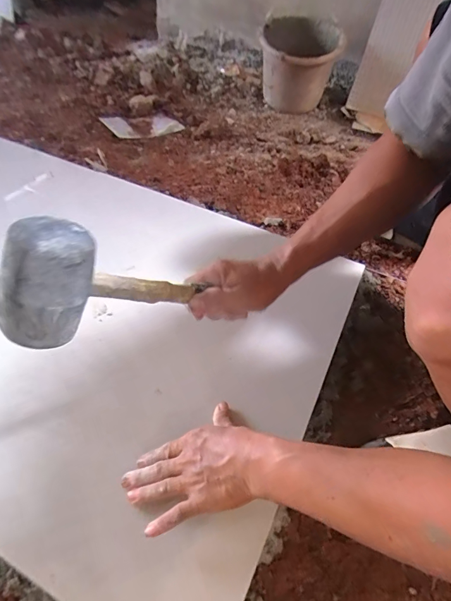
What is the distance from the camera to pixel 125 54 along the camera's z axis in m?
1.37

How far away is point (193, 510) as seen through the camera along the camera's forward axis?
35.1cm

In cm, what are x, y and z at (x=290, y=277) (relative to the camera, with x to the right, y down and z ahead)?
(7.2, -2.6, 40.2)

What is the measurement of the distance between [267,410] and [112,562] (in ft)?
0.77

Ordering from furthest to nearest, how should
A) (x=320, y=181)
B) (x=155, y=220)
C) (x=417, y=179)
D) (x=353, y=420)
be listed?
(x=320, y=181) → (x=155, y=220) → (x=353, y=420) → (x=417, y=179)

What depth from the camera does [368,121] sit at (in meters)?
1.08

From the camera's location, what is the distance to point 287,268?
397mm

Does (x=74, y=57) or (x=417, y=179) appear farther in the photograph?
(x=74, y=57)

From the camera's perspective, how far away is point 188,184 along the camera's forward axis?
823mm

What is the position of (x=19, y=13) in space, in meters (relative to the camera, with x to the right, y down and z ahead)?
(-1.046, -1.461, 1.827)

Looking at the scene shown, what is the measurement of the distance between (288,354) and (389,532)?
0.31 meters

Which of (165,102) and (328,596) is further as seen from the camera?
(165,102)

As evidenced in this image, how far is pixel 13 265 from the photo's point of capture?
0.755 ft

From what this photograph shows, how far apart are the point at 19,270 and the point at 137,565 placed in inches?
12.13

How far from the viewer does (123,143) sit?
3.054 ft

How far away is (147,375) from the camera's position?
482 mm

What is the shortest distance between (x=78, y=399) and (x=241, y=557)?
260 millimetres

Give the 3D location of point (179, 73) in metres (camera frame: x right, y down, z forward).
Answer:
(-0.157, -0.783, 1.240)

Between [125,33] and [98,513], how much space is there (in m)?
1.80

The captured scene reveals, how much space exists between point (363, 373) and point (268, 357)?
6.00 inches

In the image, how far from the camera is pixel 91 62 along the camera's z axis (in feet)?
4.09

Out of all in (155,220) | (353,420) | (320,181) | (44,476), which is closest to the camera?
(44,476)

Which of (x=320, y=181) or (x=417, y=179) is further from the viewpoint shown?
(x=320, y=181)
